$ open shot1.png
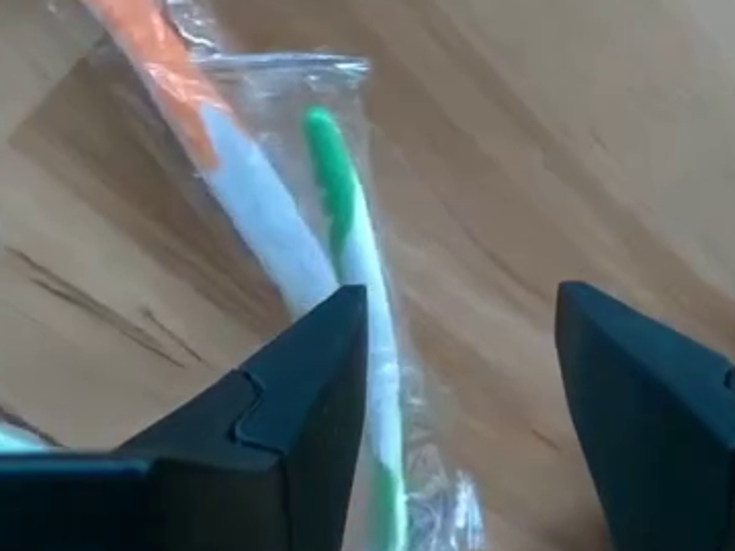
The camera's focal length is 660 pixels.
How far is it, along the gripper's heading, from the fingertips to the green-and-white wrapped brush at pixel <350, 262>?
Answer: 3.5 cm
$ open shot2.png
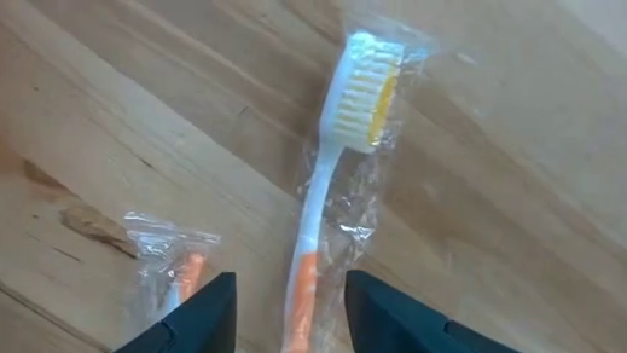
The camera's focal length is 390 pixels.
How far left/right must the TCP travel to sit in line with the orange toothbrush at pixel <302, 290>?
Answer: right: 0.4 cm
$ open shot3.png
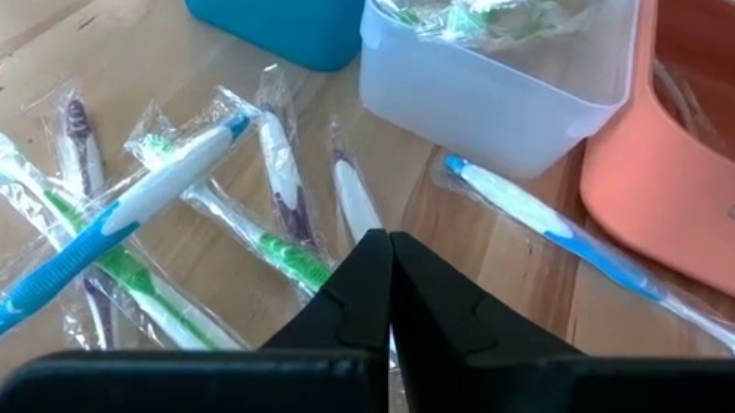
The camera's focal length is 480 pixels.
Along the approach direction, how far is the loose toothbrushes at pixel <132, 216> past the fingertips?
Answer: 6.3 cm
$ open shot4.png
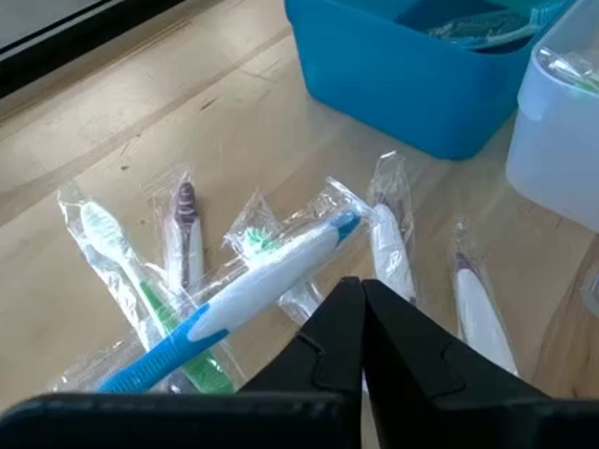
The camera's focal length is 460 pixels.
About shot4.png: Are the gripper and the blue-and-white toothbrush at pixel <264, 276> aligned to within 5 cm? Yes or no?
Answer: yes
